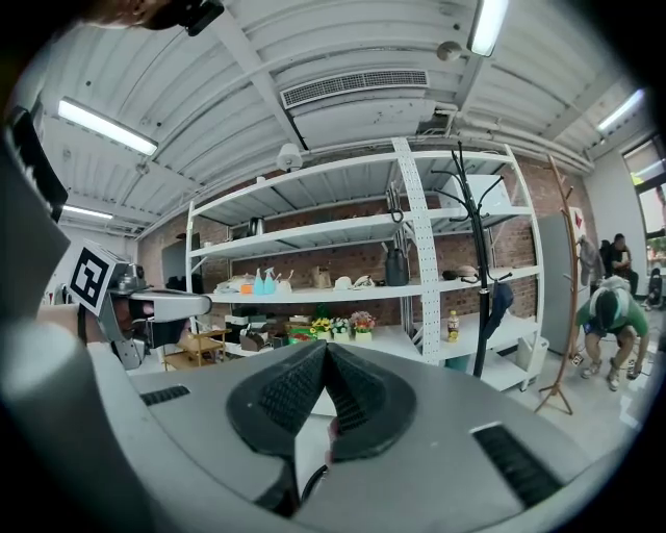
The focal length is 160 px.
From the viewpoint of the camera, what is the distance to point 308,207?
1601 mm

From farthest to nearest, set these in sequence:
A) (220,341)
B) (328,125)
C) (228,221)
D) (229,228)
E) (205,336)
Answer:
(229,228) > (228,221) > (328,125) > (220,341) > (205,336)

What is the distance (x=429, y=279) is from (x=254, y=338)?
123.8 centimetres

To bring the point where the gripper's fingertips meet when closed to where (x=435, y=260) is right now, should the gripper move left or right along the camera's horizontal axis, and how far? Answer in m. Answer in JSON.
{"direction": "right", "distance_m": 0.608}

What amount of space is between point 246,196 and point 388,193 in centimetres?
129.7

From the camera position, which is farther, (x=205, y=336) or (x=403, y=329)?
(x=403, y=329)

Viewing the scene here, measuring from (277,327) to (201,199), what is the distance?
2.428m

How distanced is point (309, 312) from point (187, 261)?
1.359m

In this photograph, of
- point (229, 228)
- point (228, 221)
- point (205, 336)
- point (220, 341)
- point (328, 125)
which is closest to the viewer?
point (205, 336)

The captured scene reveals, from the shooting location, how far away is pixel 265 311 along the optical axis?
1750 mm

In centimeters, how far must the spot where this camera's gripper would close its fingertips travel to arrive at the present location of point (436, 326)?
95.3

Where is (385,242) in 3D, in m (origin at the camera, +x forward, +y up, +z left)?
(1.452, 0.230, -0.540)

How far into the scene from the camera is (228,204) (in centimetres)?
124.9

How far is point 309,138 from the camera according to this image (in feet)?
4.531

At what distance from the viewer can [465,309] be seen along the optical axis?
1278 mm

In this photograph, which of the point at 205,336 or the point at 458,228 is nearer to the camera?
the point at 205,336

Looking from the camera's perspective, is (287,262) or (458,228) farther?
(287,262)

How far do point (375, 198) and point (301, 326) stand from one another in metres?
1.390

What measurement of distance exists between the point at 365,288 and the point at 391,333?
60.1cm

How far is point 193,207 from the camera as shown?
1.284 meters

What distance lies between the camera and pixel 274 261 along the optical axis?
1718 mm

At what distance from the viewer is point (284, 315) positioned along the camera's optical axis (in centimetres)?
159.4

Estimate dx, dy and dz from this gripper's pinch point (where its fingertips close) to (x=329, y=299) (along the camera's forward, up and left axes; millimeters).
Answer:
(805, -143, -8)

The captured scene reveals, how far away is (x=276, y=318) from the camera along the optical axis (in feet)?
4.759

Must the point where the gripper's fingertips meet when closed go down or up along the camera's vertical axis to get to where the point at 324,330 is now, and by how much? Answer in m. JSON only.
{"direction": "down", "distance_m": 0.456}

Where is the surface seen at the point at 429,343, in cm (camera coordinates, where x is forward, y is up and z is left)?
(77.1, -44.8, -58.1)

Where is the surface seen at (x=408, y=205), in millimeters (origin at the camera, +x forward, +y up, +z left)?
(1413, 601, -787)
